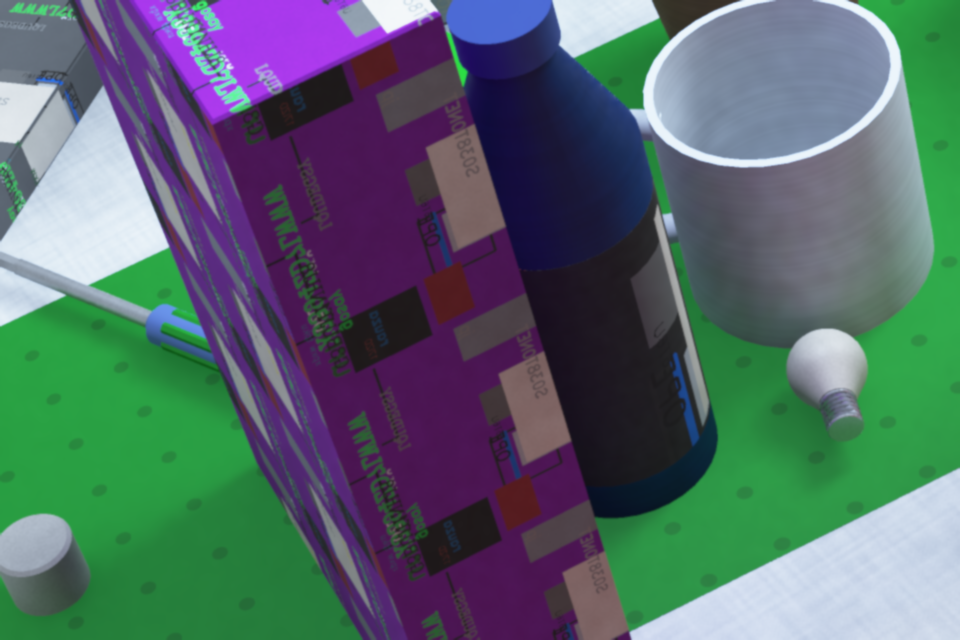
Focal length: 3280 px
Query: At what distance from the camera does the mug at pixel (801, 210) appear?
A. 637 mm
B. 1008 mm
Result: B.
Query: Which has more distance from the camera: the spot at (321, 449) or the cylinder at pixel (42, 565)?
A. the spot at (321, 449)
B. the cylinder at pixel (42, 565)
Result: B.
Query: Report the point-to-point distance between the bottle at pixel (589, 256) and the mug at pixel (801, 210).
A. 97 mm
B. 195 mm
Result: A.
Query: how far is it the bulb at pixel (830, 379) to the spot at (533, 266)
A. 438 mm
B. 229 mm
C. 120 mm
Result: C.
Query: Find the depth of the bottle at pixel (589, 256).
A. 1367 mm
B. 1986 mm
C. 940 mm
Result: C.
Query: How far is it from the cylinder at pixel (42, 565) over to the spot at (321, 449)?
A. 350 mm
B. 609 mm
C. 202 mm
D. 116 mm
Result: C.
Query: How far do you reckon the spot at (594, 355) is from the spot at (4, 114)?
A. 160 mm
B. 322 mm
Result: B.
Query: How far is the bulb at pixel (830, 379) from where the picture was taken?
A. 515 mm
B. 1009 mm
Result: B.
